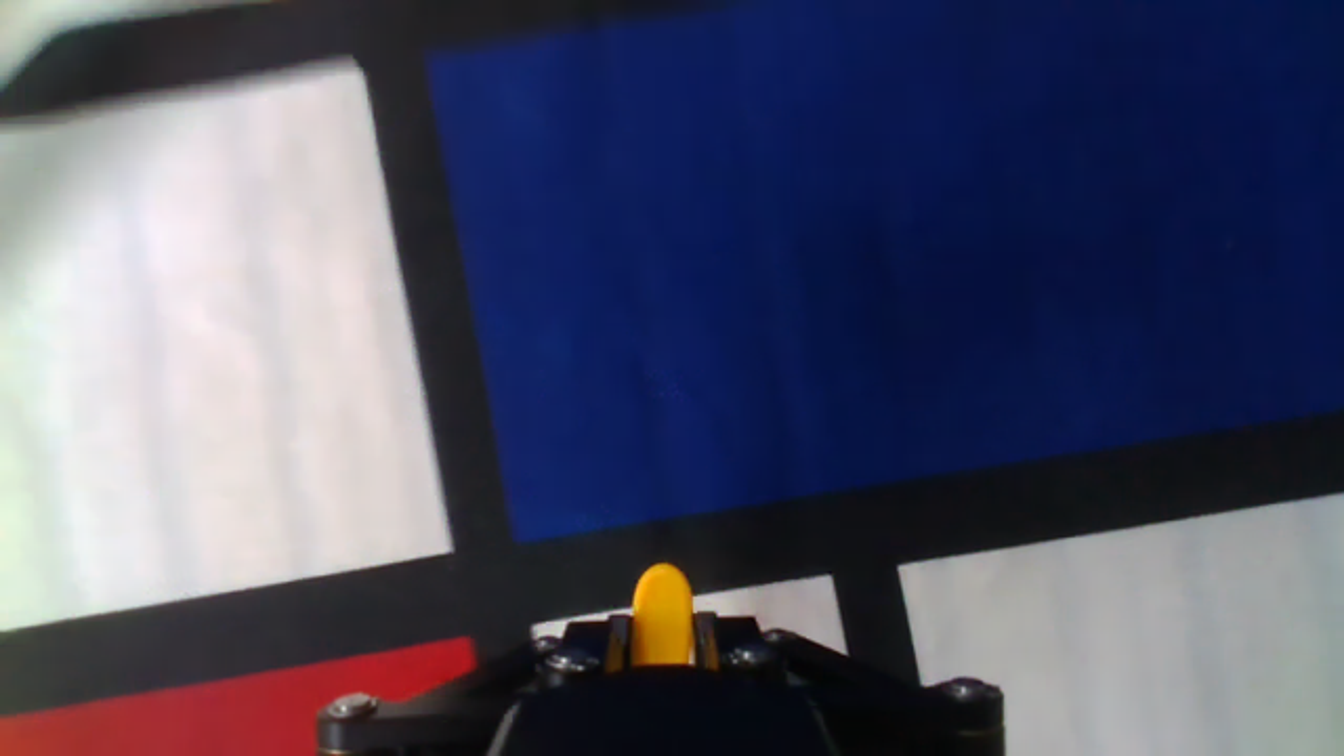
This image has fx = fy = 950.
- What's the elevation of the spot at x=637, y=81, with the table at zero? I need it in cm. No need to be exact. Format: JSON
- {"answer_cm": 0}
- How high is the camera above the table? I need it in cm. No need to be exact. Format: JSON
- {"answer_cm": 31}
